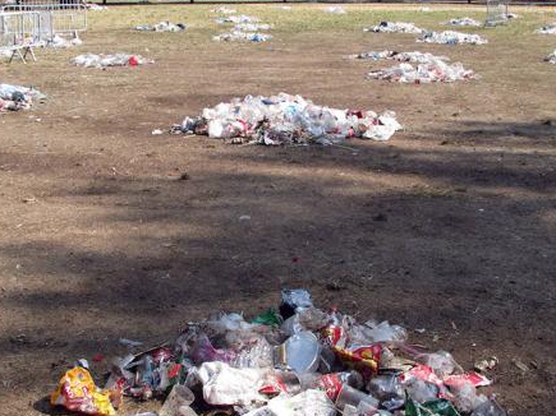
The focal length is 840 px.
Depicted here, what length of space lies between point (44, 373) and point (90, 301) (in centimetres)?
102

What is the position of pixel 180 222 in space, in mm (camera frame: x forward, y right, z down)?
(7366, -852, 129)

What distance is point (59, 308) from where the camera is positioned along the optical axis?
17.9 feet

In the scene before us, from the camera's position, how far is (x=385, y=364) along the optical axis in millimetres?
4453

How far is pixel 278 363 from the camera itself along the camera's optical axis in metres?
4.57

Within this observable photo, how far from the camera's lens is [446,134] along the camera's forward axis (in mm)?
11222

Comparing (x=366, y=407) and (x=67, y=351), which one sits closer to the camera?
(x=366, y=407)

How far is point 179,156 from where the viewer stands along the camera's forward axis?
9.93 meters

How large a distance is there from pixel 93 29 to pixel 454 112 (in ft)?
60.1

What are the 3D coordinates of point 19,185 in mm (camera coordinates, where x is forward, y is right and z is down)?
(8623, -2648, -229)

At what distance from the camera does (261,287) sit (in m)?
5.84

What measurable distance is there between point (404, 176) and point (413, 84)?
277 inches

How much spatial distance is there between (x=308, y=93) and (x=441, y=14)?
22.9 metres

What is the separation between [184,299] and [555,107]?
9.41 metres

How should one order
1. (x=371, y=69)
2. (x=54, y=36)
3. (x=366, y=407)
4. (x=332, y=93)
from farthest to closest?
(x=54, y=36), (x=371, y=69), (x=332, y=93), (x=366, y=407)

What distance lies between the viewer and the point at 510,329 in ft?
17.0

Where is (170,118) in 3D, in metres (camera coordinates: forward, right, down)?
(12.30, -1.57, -1.32)

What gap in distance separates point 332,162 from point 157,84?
275 inches

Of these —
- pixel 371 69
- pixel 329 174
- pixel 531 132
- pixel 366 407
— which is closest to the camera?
pixel 366 407

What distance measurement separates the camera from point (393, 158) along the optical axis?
9.85 meters

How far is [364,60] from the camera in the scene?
19.4 m

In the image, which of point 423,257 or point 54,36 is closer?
point 423,257

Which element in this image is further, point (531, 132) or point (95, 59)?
point (95, 59)
